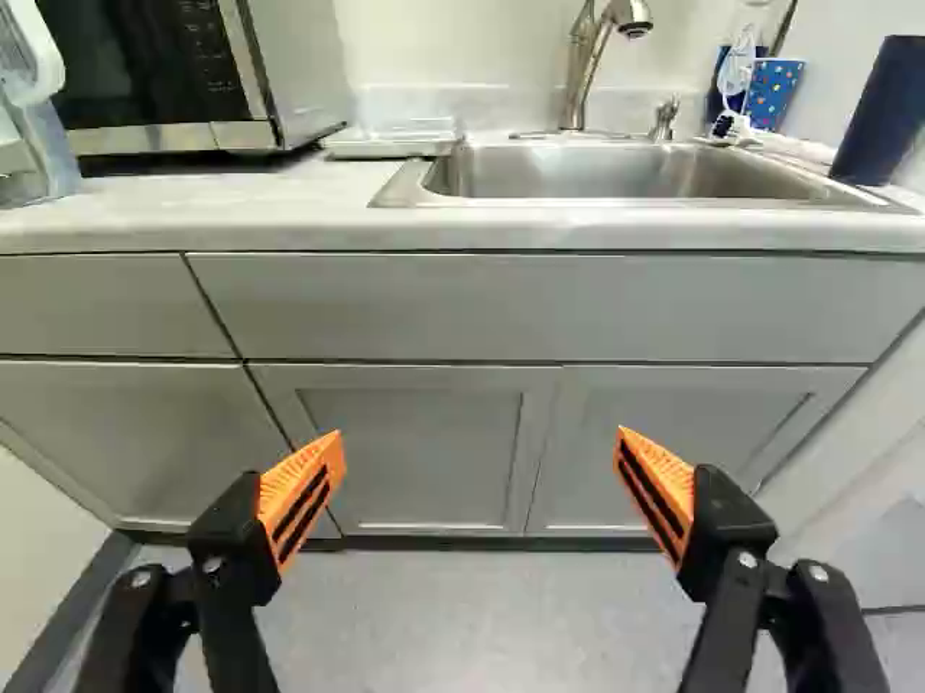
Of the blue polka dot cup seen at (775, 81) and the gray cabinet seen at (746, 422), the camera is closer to the gray cabinet.
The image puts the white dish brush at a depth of 65.2 cm.
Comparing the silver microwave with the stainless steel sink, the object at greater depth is the stainless steel sink.
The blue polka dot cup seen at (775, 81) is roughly 7.6 cm across.
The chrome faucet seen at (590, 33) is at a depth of 63.2 cm.
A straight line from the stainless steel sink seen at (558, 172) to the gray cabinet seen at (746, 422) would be 59.8 cm long.
